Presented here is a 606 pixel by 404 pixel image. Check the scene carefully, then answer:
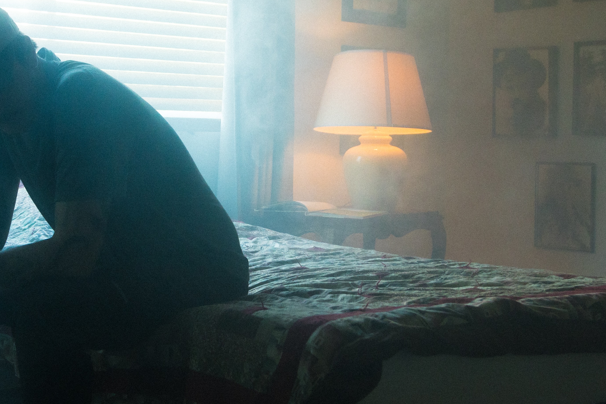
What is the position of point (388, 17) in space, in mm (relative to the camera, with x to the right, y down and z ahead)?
(431, -931, 4496)

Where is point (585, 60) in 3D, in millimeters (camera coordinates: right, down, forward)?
(1306, -655, 4133)

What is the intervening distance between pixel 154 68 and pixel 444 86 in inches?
67.5

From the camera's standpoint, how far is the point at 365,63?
388 cm

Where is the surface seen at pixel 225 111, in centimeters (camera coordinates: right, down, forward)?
(-33, -39, 383)

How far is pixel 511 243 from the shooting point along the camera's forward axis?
14.7 feet

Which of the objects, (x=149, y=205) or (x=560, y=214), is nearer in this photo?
(x=149, y=205)

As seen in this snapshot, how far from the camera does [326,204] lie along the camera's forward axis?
4.06 metres

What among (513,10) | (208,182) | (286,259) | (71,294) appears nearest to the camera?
(71,294)

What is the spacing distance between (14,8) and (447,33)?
2.32 meters

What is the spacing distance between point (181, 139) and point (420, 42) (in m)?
2.00

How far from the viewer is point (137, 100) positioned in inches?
75.1

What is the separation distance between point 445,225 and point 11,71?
10.7 feet

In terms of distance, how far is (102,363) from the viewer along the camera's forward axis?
6.82 feet

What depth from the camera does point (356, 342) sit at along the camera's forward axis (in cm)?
164

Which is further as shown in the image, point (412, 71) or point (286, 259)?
point (412, 71)

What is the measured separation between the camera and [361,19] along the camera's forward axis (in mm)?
4386

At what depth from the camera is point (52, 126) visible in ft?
6.11

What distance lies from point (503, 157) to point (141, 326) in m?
2.99

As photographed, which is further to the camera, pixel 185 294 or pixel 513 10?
pixel 513 10

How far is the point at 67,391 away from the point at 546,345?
3.21 feet

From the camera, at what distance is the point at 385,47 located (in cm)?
453

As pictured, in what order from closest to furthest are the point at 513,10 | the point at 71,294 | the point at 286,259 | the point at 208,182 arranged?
the point at 71,294, the point at 286,259, the point at 208,182, the point at 513,10
